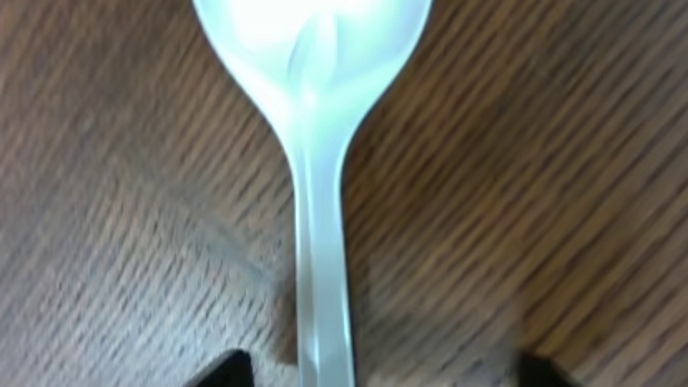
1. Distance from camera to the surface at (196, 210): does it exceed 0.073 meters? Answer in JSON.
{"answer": true}
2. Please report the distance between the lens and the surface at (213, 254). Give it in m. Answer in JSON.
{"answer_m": 0.105}
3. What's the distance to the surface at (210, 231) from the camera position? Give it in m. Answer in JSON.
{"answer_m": 0.104}
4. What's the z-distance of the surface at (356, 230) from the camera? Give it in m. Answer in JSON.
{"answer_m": 0.097}
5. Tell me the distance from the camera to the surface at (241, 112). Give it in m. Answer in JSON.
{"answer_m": 0.096}
